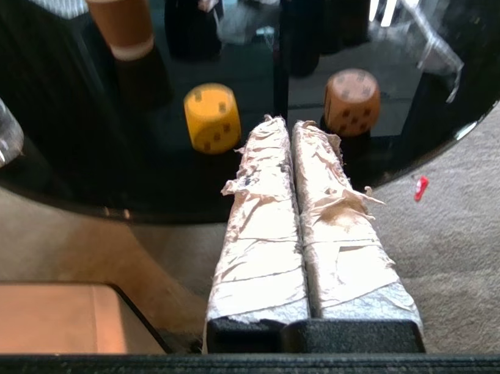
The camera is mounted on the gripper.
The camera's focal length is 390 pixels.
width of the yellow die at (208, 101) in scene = 5 cm
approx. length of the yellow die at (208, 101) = 7 cm
